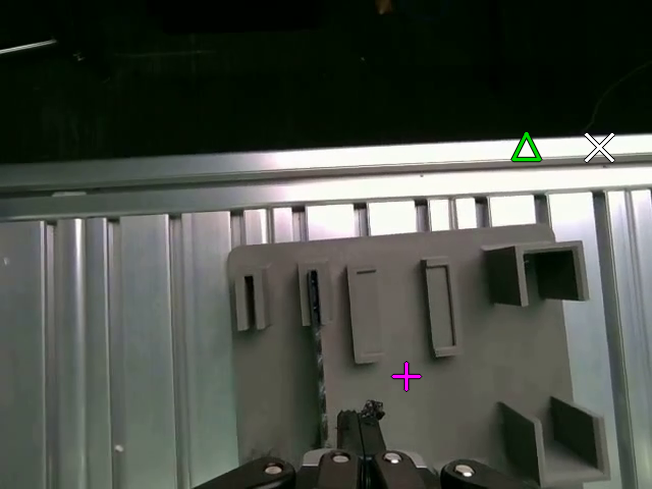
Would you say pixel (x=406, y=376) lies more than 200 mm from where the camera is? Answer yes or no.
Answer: Yes
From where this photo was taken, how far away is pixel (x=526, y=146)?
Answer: About 263 mm
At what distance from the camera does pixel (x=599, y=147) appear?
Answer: About 264 mm
